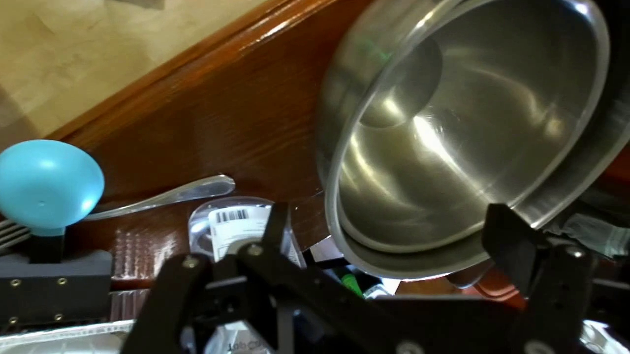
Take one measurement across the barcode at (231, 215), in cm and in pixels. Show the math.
Physical span ≈ 2.9 cm
Opposite edges: (216, 218), (247, 213)
Apparent span = √((247 - 216)² + (218 - 213)²) = 31 px
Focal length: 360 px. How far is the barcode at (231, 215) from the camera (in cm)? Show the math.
Depth = focal length · physical span / apparent span = 360 · 2.9 / 31 = 33.7 cm
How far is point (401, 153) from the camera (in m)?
0.37
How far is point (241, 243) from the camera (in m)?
0.31
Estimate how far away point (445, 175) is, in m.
0.36
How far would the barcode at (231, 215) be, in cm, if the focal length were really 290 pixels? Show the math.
Depth = focal length · physical span / apparent span = 290 · 2.9 / 31 = 27.1 cm
